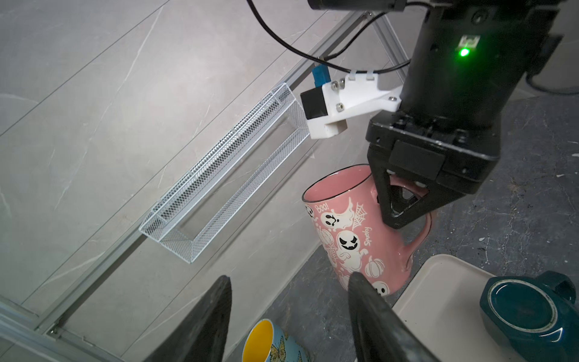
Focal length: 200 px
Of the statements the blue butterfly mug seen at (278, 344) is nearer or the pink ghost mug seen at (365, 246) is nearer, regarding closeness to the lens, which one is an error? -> the blue butterfly mug is nearer
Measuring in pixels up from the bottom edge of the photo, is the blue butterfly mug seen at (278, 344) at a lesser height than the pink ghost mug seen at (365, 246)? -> yes
